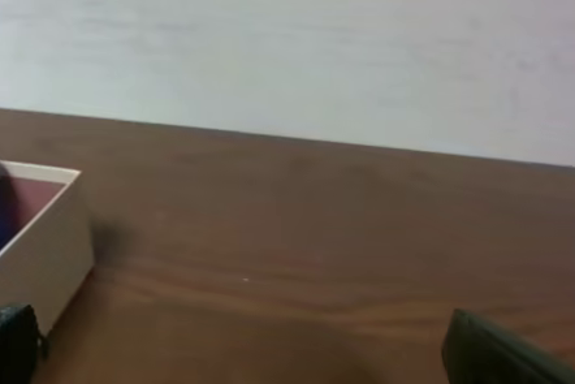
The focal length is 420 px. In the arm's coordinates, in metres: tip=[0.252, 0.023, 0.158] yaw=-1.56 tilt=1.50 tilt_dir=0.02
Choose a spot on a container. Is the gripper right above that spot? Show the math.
Container: at (46, 246)
Where the gripper would land: below the image
Gap right in the image ≈ -0.126 m
Gap up in the image ≈ 0.155 m
Image right, in the arm's axes = (cos(yaw), sin(yaw)) = (cos(-1.56), sin(-1.56)) = (0.011, -1.000)
Image up, in the arm's axes = (-sin(yaw), cos(yaw)) = (1.000, 0.011)
Move = gap right * image right + gap up * image up = -0.126 * (0.011, -1.000) + 0.155 * (1.000, 0.011) = (0.154, 0.128) m
Target = tip + move = (0.252, 0.023) + (0.154, 0.128) = (0.406, 0.151) m
Length of the move = sqrt(0.154^2 + 0.128^2) = 0.200 m
Lined up (within 0.02 m)? 0.200 >= 0.02, so no
